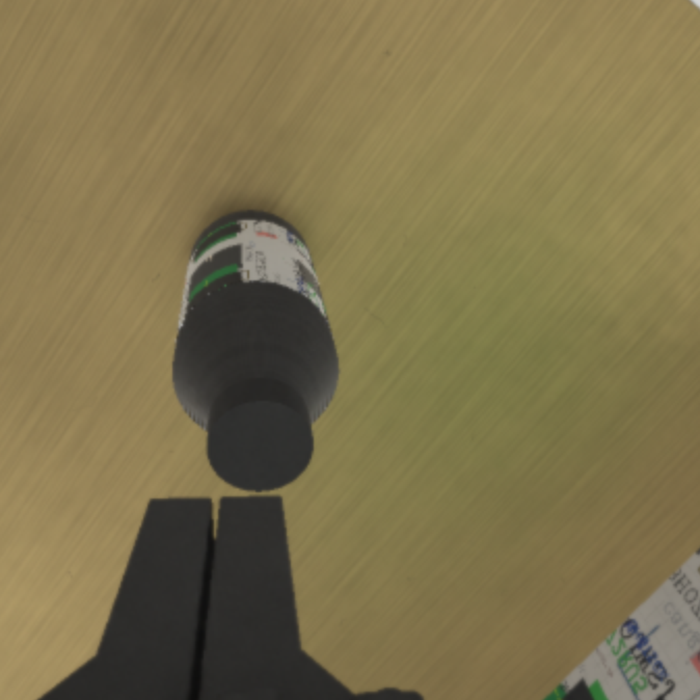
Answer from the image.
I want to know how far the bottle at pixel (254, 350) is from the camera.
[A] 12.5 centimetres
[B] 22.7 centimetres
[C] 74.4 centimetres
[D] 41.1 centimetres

[B] 22.7 centimetres

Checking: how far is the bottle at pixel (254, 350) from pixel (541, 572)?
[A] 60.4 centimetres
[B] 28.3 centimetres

[B] 28.3 centimetres

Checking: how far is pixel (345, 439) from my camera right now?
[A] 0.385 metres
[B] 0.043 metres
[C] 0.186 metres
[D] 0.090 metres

[A] 0.385 metres

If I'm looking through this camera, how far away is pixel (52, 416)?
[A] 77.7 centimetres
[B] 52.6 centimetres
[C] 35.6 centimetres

[C] 35.6 centimetres

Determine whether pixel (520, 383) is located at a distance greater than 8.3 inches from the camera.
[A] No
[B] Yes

[B] Yes

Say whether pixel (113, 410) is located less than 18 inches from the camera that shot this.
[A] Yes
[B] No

[A] Yes

